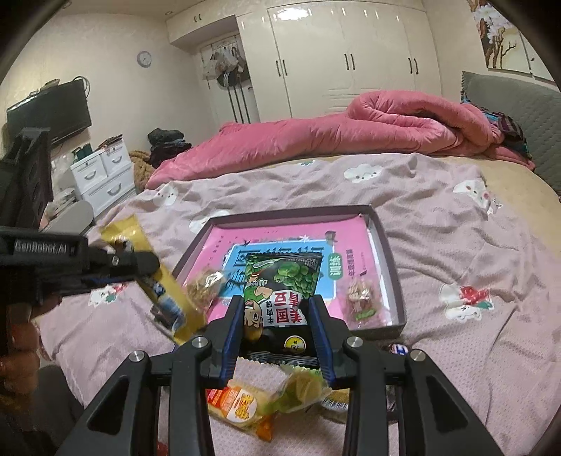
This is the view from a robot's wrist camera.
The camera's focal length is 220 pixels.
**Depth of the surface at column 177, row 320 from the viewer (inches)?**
5.9

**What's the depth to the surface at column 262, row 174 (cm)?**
54.7

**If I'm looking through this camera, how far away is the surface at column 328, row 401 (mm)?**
141

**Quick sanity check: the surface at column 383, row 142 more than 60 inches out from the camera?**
No

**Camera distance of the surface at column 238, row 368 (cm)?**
19.9

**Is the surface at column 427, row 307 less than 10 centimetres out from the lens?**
No

